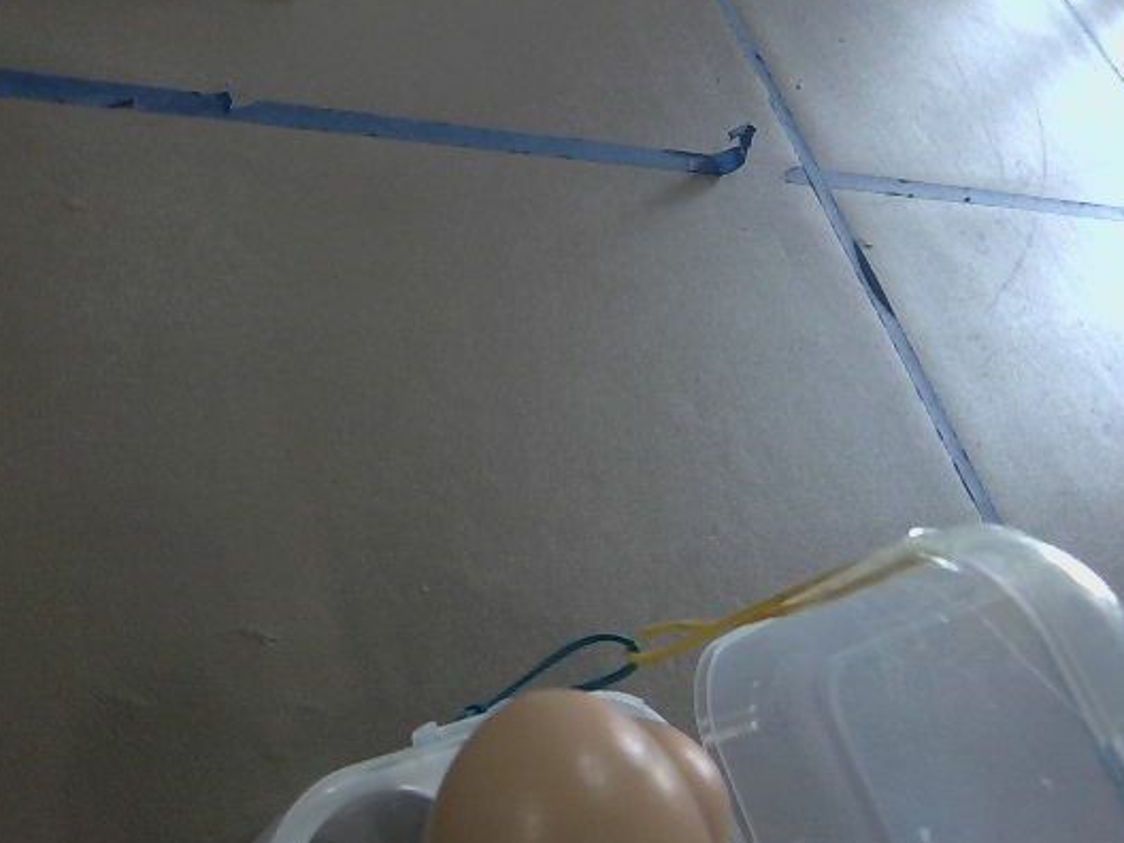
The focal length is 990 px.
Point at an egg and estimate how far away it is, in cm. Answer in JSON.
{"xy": [580, 814], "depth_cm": 13.4}
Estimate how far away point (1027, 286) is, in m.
0.494
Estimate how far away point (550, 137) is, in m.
0.372
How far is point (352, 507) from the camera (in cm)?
25.8
